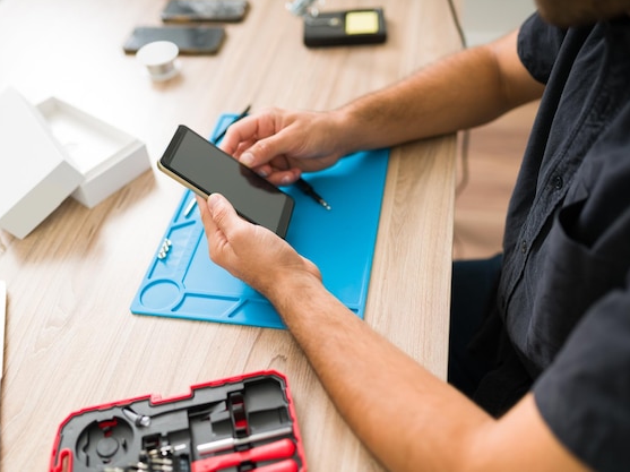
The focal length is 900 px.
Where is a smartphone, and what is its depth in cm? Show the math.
Location: (225, 180)
Endpoints: (169, 145), (290, 220)
Span in the image = sqrt((290 - 169)^2 + (220 - 145)^2) = 142 px
Actual span ≈ 14.1 cm
Depth = focal length * actual span / span in the image = 900 * 14.1 / 142 = 89.4 cm
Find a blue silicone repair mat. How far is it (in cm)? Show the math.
Location: (308, 234)
Endpoints: (131, 307), (380, 205)
Span in the image = sqrt((380 - 131)^2 + (307 - 205)^2) = 269 px
Actual span ≈ 26.5 cm
Depth = focal length * actual span / span in the image = 900 * 26.5 / 269 = 88.7 cm
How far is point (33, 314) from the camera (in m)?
0.856
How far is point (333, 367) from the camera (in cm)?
77.3
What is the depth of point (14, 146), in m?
0.934
